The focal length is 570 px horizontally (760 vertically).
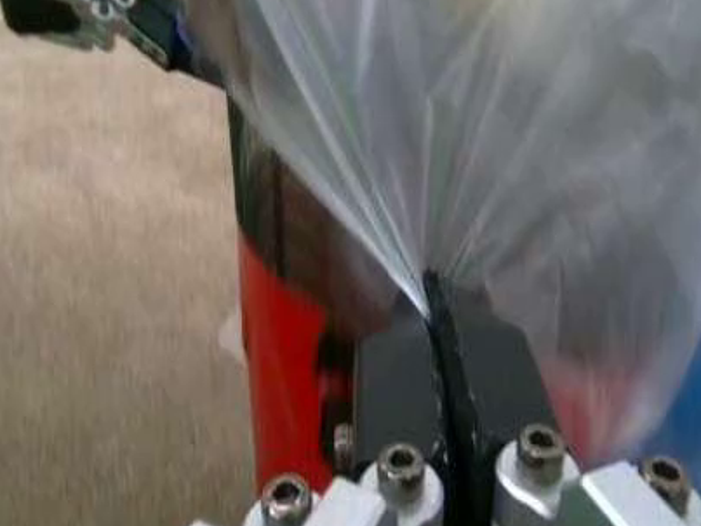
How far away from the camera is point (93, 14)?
0.321 meters

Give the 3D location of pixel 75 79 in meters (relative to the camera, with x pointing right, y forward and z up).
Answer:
(-0.440, 0.929, 0.219)

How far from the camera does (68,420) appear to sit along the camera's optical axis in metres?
0.381

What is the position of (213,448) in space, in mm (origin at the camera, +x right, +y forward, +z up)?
(-90, 368, -91)

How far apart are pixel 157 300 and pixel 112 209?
163 millimetres

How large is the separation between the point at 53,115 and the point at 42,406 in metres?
0.508

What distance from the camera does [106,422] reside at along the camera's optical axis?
38.1 cm

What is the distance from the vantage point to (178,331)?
46.3 cm

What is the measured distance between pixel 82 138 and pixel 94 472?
49.2 cm

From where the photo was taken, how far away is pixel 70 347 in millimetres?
439

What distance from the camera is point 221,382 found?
0.419m

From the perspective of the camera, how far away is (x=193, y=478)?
13.73 inches

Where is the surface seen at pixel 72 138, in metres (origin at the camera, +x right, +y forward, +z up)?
(-0.358, 0.744, 0.119)

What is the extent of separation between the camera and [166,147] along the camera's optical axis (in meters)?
0.751

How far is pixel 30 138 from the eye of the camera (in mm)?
738

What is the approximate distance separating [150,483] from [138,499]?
11 mm

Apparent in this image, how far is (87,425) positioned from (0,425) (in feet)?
0.180

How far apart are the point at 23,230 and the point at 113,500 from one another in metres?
0.322
